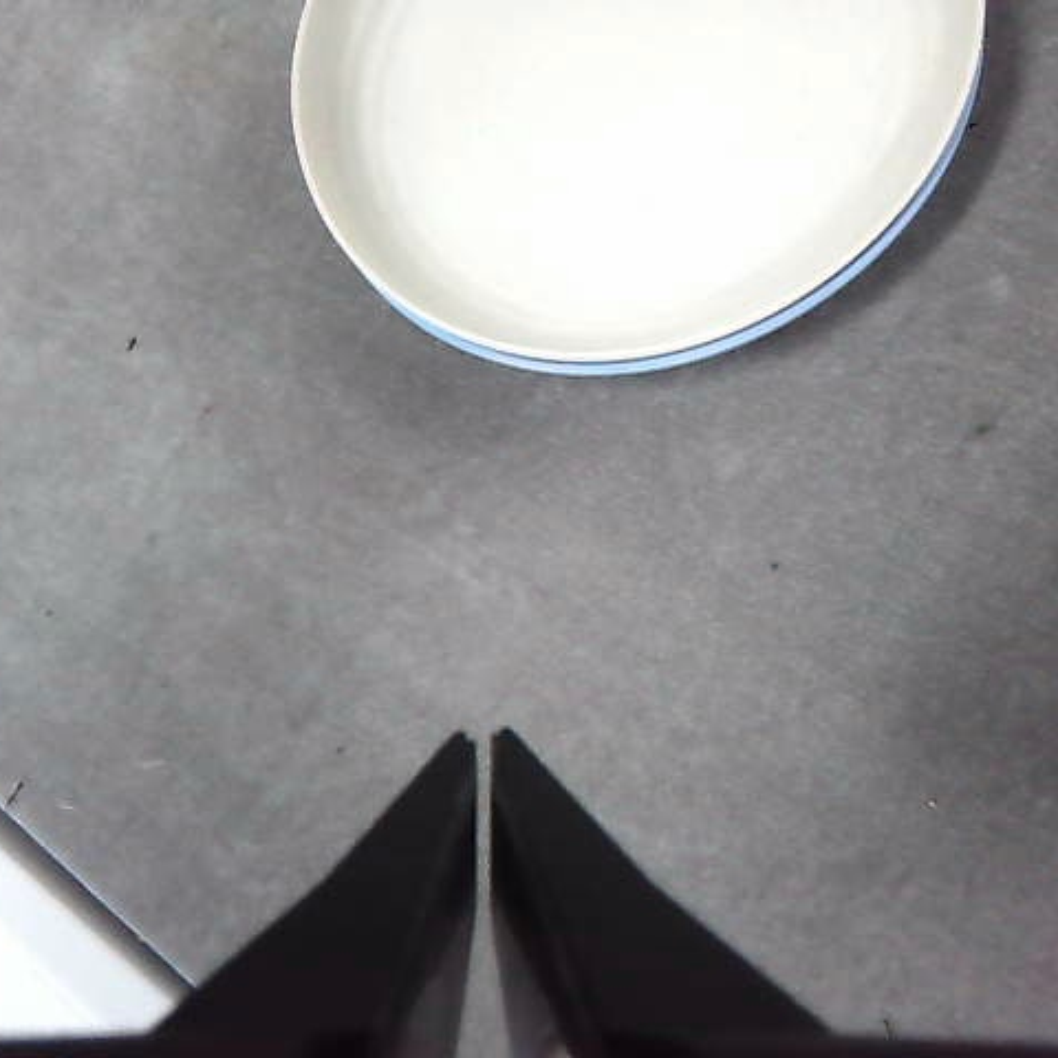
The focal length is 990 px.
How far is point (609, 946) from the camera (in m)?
0.076
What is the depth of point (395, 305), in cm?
30.3
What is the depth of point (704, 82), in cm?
30.9
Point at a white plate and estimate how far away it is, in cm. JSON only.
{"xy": [580, 186], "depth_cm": 31.2}
